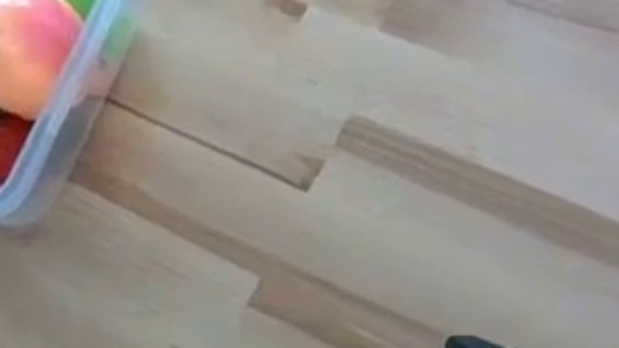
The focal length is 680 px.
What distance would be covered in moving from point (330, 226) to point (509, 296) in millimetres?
78

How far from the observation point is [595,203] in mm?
310

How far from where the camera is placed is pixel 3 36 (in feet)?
0.862

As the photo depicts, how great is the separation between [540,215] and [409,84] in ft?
0.267

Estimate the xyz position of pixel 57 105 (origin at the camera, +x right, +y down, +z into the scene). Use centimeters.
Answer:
(-9.6, -2.7, 25.1)

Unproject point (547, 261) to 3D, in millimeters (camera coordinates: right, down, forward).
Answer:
(95, 37, 300)

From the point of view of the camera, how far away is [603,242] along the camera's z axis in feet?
0.996

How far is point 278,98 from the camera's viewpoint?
13.02 inches

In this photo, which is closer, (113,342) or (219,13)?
(113,342)

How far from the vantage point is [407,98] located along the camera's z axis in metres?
0.330

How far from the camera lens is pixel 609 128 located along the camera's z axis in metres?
0.324

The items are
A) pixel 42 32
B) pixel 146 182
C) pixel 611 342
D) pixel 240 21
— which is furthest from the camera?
pixel 240 21

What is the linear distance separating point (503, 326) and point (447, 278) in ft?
0.094

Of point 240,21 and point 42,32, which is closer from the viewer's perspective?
point 42,32

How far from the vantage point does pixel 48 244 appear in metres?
0.301

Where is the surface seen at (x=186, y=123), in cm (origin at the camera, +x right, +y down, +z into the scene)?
(-6.0, -2.4, 32.6)

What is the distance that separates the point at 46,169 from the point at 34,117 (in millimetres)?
34

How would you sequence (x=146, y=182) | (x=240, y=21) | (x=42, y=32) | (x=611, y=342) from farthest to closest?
(x=240, y=21)
(x=146, y=182)
(x=611, y=342)
(x=42, y=32)

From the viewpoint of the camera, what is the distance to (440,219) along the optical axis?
0.308 meters

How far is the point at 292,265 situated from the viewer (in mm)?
299

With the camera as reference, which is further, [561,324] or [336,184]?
[336,184]

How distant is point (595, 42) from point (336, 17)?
0.374 ft
